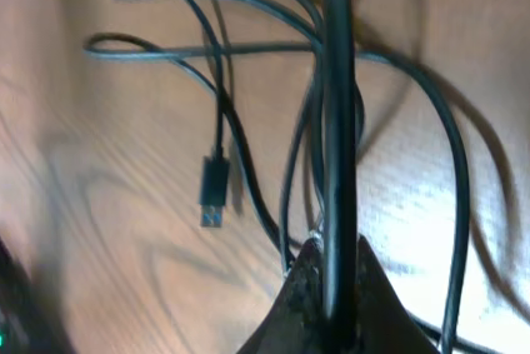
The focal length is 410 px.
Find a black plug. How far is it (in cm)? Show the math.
Pixel: (215, 164)
Opposite edges: (209, 227), (217, 156)
Span in the image = sqrt((217 - 209)^2 + (227 - 156)^2) = 71 px
True span: about 4.5 cm
Distance = focal length * true span / span in the image = 410 * 4.5 / 71 = 26.0 cm
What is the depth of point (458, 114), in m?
0.157
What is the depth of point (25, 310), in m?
0.417
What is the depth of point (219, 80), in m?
0.242
